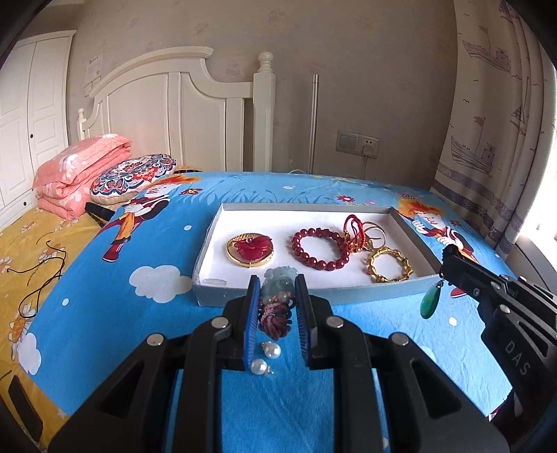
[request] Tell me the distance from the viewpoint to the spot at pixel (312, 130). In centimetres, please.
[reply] approx. 71.8 centimetres
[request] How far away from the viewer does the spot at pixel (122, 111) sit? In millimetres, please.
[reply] approx. 863 millimetres
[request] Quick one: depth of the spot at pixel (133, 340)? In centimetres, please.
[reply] approx. 15.3 centimetres
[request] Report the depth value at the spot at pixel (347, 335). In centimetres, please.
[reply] approx. 6.9 centimetres
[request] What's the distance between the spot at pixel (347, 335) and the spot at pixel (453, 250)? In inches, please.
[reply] approx. 4.6 inches
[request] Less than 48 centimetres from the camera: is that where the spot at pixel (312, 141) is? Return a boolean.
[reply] false
